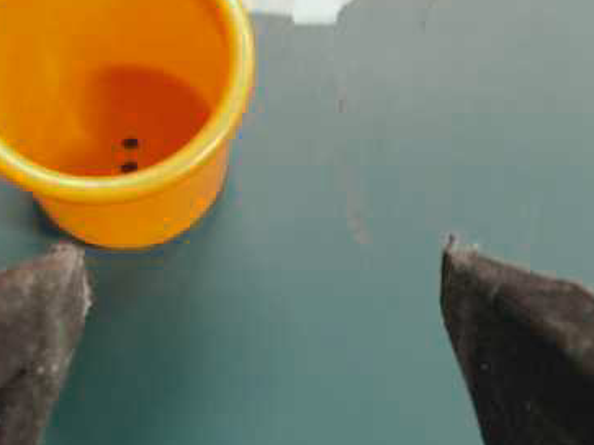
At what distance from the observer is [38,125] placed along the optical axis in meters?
0.233

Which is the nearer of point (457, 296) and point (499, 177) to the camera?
point (457, 296)

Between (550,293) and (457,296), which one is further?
(457,296)

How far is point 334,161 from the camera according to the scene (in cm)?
26.4

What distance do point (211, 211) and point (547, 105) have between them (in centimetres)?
9.2

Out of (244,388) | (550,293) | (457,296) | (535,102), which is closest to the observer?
(550,293)

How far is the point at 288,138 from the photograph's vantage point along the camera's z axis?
26.5 centimetres

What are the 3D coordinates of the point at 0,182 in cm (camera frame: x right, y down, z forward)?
(-7.3, -1.0, 25.5)

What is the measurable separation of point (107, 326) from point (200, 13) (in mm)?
77

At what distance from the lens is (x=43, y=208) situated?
0.833 ft

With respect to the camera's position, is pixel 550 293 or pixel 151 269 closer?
pixel 550 293

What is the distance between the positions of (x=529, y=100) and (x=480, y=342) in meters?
0.152

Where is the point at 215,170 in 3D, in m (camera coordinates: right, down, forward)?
(-0.018, -0.011, 0.229)

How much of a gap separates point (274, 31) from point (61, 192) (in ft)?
0.331

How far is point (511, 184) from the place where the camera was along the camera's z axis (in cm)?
26.6

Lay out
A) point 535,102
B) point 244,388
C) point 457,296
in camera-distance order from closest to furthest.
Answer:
1. point 457,296
2. point 244,388
3. point 535,102

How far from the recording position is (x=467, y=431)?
246 mm

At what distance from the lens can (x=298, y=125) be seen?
26.7 cm

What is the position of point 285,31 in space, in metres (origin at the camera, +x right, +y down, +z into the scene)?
(-0.003, -0.050, 0.275)

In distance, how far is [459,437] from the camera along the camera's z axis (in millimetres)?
245

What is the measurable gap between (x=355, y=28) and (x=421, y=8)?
0.019 m

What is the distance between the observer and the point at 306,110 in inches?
10.56

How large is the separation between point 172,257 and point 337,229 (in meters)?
0.041
